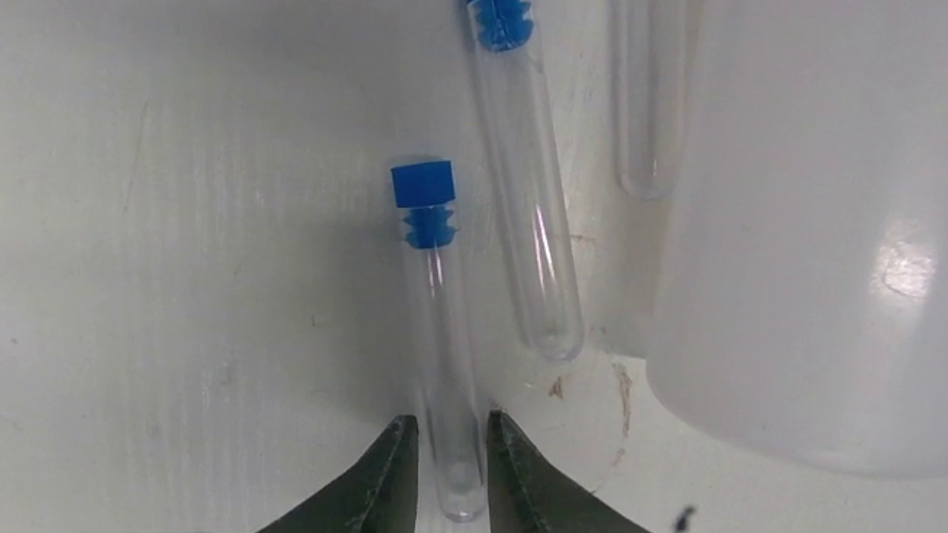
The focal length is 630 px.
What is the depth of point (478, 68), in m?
0.130
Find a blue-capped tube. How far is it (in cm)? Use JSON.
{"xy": [423, 185], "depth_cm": 13.1}
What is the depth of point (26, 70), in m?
0.129
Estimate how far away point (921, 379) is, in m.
0.098
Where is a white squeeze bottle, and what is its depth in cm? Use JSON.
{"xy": [873, 212], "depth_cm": 9.4}
